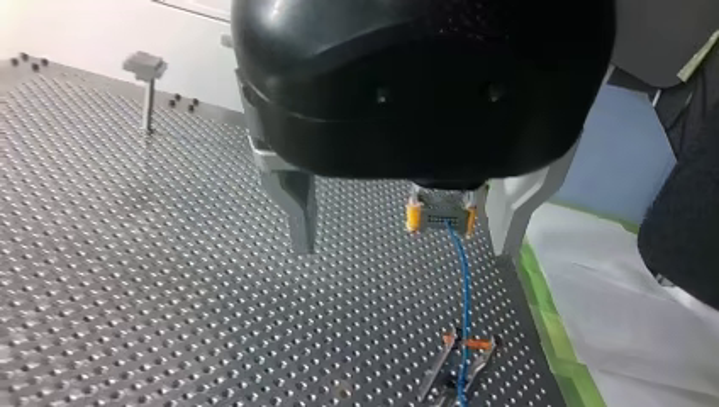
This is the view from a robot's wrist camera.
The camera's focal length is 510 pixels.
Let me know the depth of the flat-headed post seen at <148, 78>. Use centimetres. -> about 66.0 cm
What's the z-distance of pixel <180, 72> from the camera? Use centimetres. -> about 129.7 cm
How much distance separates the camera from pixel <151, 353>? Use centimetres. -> about 43.7 cm
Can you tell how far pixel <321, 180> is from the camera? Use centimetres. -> about 77.6 cm
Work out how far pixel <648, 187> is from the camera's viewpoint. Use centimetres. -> about 112.2 cm
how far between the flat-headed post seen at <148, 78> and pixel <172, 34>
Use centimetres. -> about 68.3 cm
